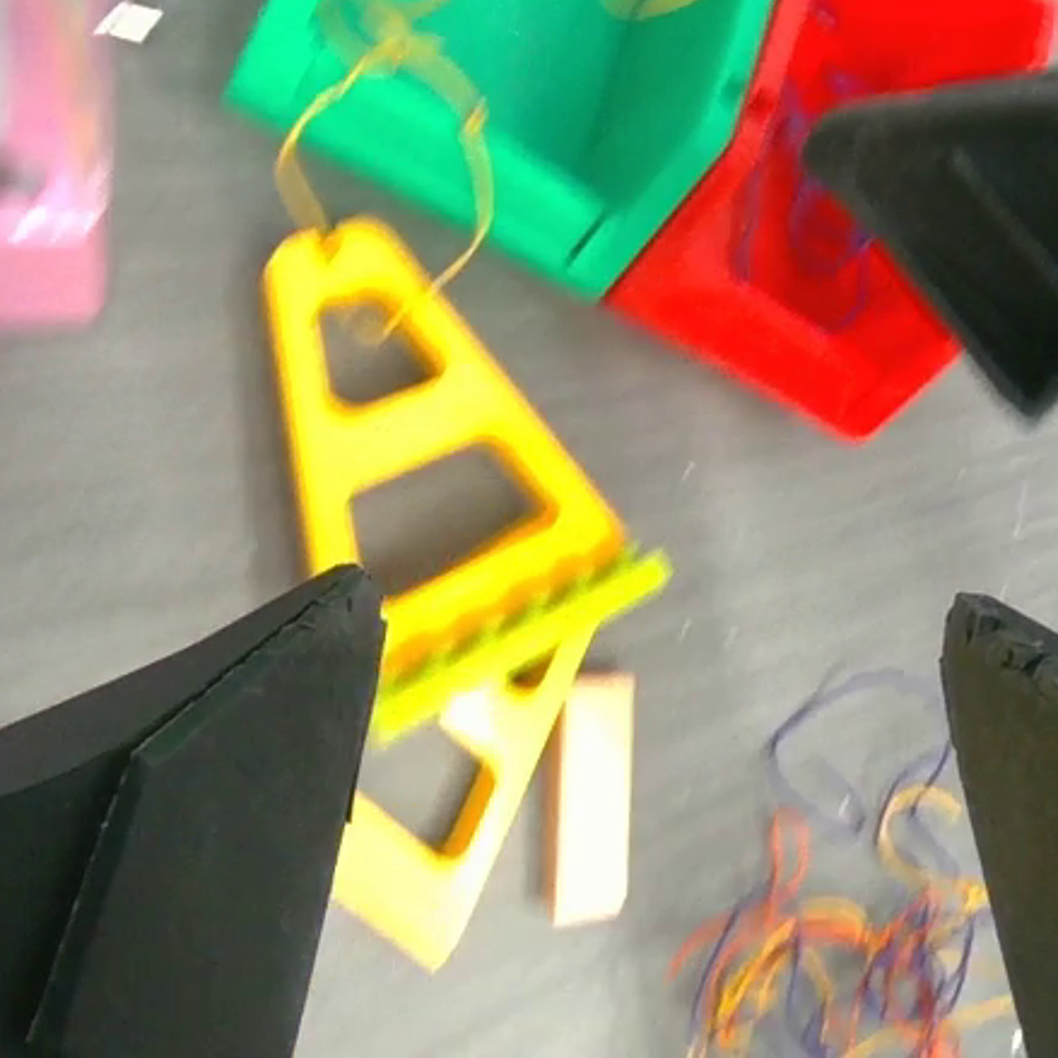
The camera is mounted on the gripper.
The physical width of the small wooden block comes out to 0.03 m.
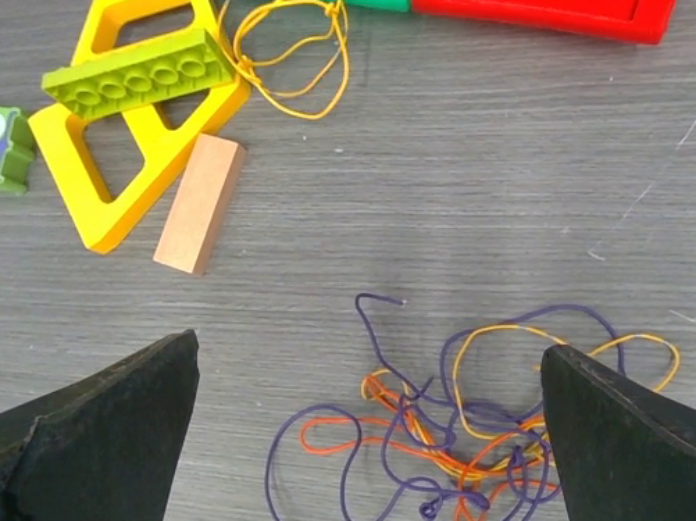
The physical width of the green brick near column 156, row 70 comes out to 0.03 m.
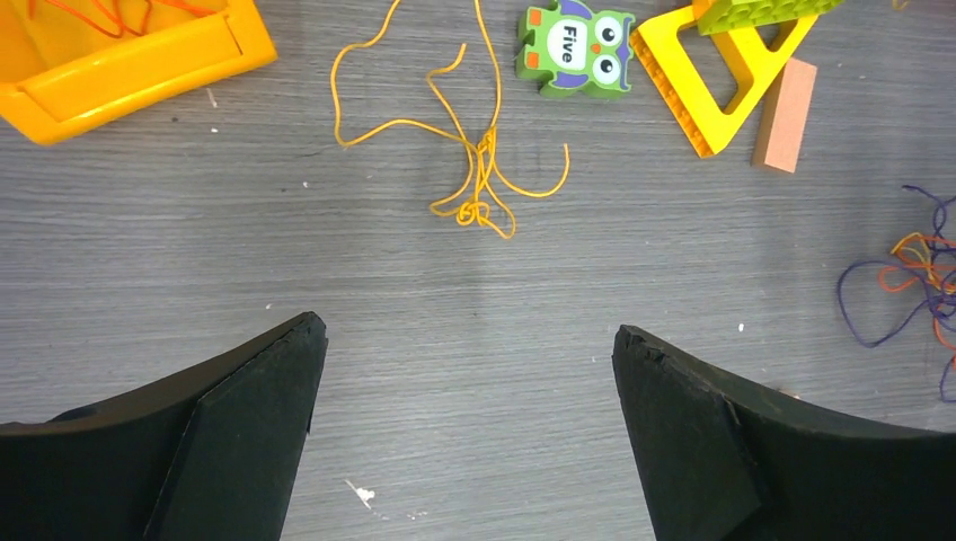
The physical width of the little wooden block near column 791, row 89 comes out to 0.03 m.
